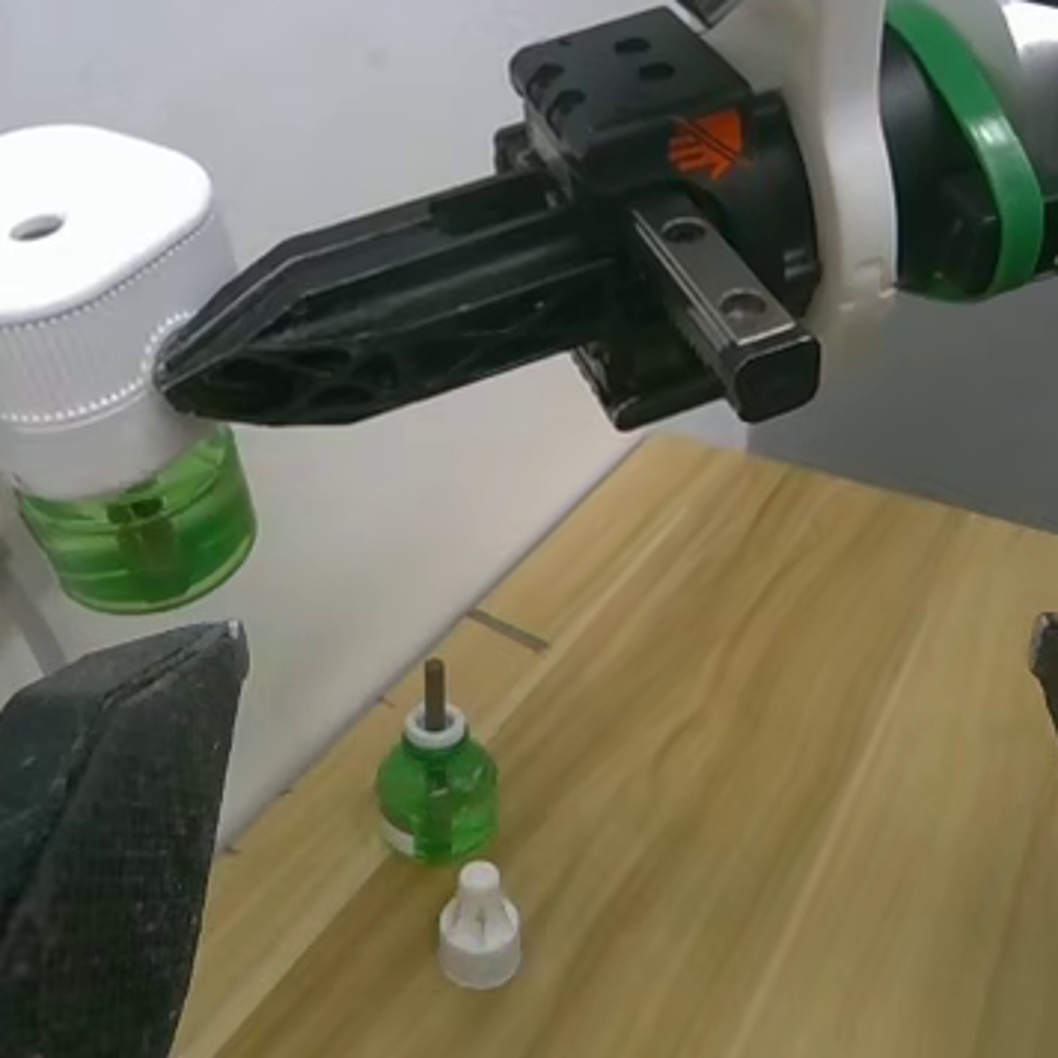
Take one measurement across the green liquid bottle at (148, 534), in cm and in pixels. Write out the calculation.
True size ≈ 3.7 cm
Opposite edges: (55, 566), (252, 500)
Size in pixels = √((252 − 55)² + (566 − 500)²) = 208 px
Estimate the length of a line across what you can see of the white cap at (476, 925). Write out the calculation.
True size ≈ 2.7 cm
Opposite edges: (438, 925), (521, 925)
Size in pixels = 521 − 438 = 83 px
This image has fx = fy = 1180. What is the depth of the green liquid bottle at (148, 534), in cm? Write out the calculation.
Depth = focal length × true size ÷ size in pixels = 1180 × 3.7 ÷ 208 = 21.0 cm
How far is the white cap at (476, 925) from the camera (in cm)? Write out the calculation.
Depth = focal length × true size ÷ size in pixels = 1180 × 2.7 ÷ 83 = 38.4 cm
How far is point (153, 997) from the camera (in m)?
0.079
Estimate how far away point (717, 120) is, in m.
0.181
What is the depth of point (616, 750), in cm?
48.0
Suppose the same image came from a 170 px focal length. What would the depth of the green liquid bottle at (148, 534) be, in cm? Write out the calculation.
Depth = focal length × true size ÷ size in pixels = 170 × 3.7 ÷ 208 = 3.0 cm
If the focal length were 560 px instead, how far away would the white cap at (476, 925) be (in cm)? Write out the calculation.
Depth = focal length × true size ÷ size in pixels = 560 × 2.7 ÷ 83 = 18.2 cm
